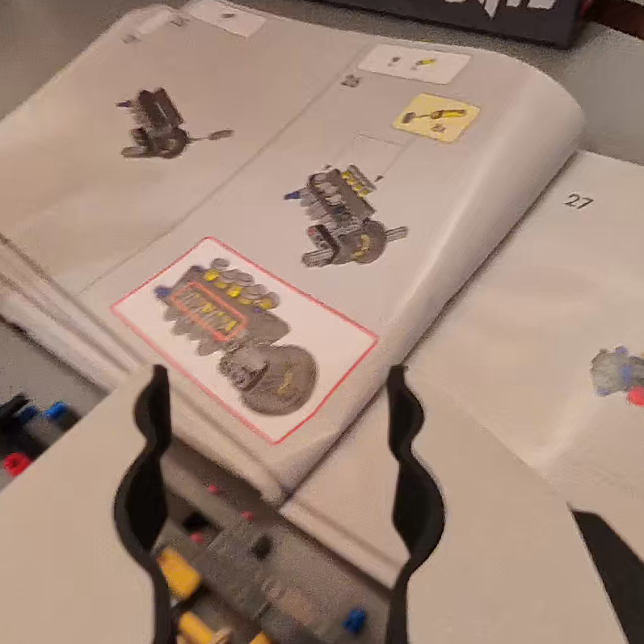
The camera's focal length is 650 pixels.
[request] How far is the spot at (x=39, y=574) from where the picture was taken, in cm? Roughly is fine. Answer in JSON.
[reply] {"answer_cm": 8}
[request] Estimate how far from the lens the spot at (x=622, y=124) is. I need it in cm. Roughly is fine. Answer in JSON.
[reply] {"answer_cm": 30}
[request] Depth-wise, which is further back, the spot at (x=71, y=452) or the spot at (x=605, y=430)? Answer in JSON.
[reply] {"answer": "spot at (x=605, y=430)"}
